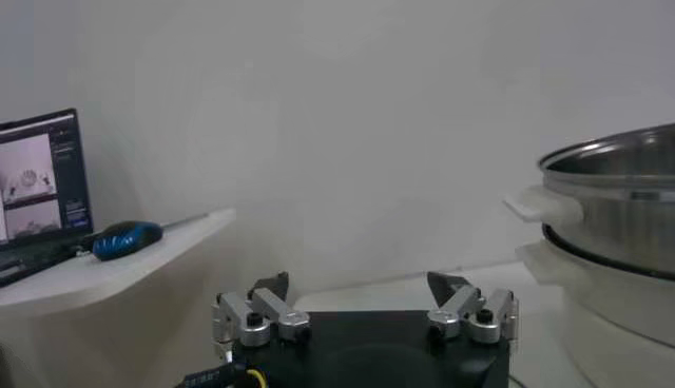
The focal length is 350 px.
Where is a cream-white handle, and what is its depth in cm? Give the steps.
Location: (538, 205)
Edges: (503, 199), (582, 211)
Span in pixels = sqrt((582 - 503)**2 + (211 - 199)**2) = 80 px
Real span ~ 7.7 cm
Depth = focal length * real span / span in pixels = 350 * 7.7 / 80 = 33.7 cm
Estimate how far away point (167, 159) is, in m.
0.71
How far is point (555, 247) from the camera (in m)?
0.33
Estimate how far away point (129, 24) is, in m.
0.67
